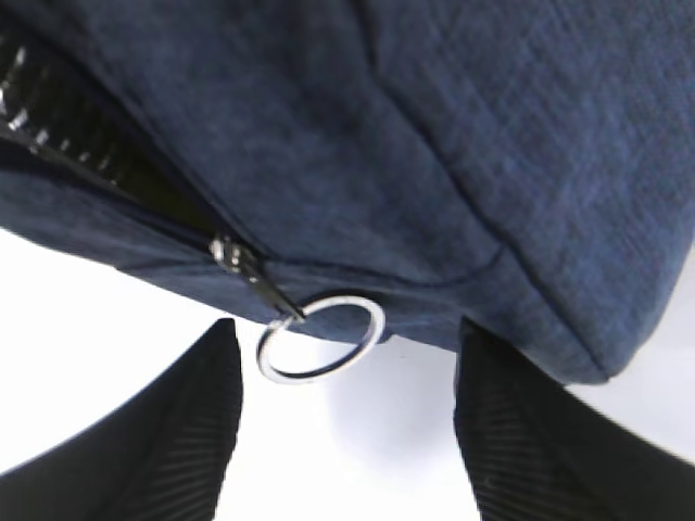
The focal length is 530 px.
distance from camera to point 192,482:
3 in.
point 247,468 observed depth:
9 in.
camera depth of point 212,410:
4 in.
sensor-to-point 401,375 distance:
8 in.
nearest to cam (point 239,413|point 567,420):
Point 567,420.
lens-to-point 503,295 distance:
4 in.
point 247,468 to point 503,295 straight line:
7 in.
